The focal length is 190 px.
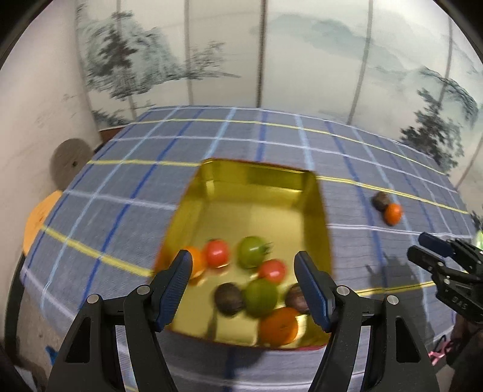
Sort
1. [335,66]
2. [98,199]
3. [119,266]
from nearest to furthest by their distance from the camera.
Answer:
[119,266], [98,199], [335,66]

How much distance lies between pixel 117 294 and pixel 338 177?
419 mm

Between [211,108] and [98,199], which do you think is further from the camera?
[211,108]

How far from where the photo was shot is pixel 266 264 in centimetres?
18.8

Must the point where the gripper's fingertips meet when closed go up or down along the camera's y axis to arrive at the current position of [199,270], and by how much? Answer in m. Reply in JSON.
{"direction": "down", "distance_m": 0.038}

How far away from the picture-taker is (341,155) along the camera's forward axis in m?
0.388

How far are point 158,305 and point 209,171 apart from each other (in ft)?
0.786

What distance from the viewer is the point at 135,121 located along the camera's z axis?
0.512 m

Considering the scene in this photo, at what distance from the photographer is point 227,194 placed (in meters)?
0.289

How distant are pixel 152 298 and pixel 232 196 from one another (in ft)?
0.744

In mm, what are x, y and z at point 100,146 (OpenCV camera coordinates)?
(-1380, -553, 1349)

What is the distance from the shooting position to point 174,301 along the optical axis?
0.257ft

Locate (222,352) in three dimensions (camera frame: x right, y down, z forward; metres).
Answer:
(-0.020, 0.153, 0.144)

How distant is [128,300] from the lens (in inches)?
2.41

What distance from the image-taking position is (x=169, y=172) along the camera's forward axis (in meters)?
0.325

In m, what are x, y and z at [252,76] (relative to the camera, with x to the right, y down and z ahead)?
(0.051, -0.619, 0.750)

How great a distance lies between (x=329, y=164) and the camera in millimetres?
362

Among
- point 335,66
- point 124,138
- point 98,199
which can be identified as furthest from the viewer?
point 335,66

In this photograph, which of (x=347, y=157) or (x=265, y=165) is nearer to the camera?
(x=265, y=165)

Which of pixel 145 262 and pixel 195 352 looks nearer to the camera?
pixel 195 352

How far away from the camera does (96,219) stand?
0.810ft

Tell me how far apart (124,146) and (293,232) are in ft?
1.498

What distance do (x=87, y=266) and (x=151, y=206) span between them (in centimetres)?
14.4

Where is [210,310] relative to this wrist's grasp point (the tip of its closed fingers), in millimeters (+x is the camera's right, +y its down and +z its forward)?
(-34, 81, 45)

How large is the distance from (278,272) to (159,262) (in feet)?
0.401

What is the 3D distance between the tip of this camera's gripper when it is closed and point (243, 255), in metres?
0.066

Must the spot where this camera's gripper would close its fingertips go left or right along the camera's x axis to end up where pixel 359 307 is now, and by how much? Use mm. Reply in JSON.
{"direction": "right", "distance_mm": 50}
